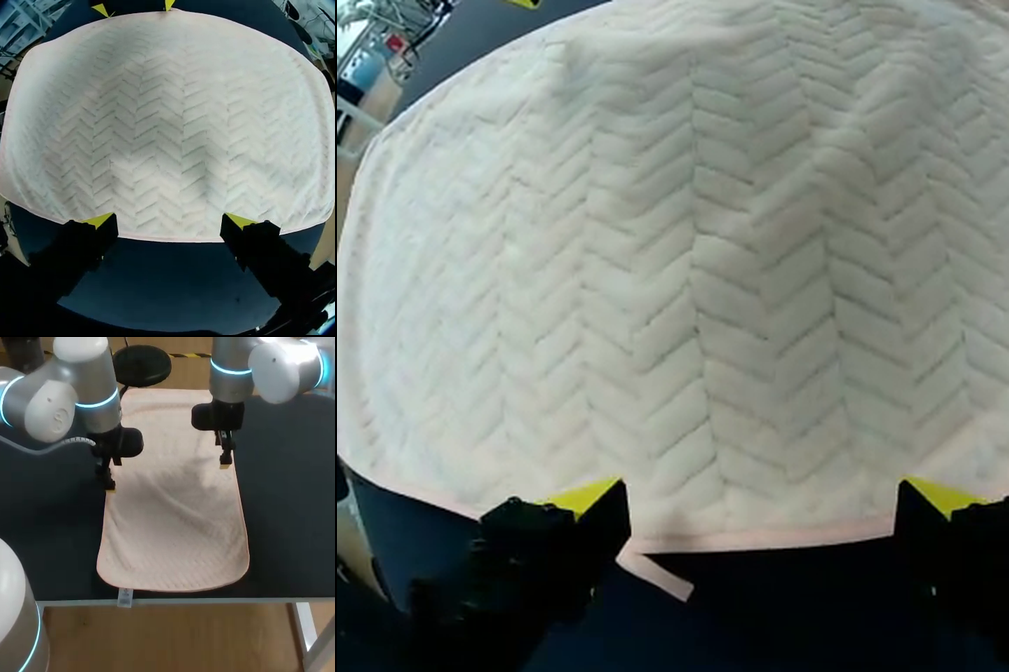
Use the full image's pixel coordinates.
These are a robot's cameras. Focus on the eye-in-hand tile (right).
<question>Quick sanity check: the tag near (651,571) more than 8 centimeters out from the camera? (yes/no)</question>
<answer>Yes.</answer>
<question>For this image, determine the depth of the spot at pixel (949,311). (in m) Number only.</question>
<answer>0.117</answer>
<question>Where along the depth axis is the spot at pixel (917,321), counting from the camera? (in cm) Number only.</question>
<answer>12.0</answer>
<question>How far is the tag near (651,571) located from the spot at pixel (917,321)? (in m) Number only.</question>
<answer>0.150</answer>
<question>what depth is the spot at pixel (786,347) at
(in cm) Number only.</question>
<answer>13.4</answer>
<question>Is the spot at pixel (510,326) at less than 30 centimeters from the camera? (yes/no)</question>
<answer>Yes.</answer>
